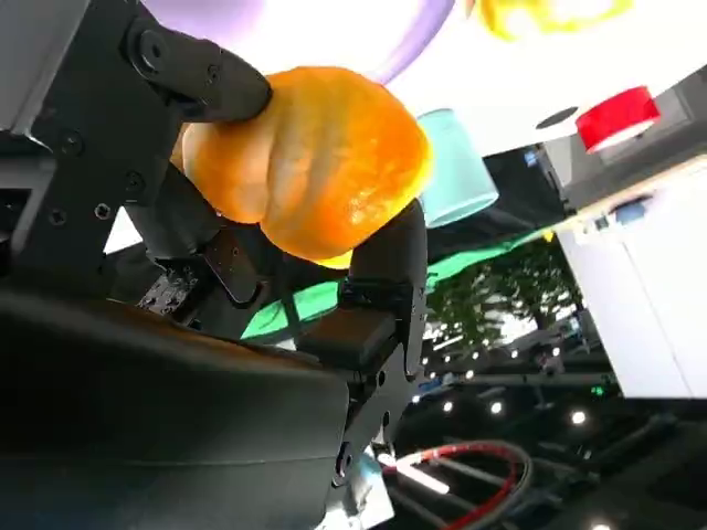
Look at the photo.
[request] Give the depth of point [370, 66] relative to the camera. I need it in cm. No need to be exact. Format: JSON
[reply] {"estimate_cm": 27}
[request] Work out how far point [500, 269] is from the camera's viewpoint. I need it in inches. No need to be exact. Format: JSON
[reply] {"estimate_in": 174}
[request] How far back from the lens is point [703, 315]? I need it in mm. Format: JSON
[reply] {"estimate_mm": 2007}
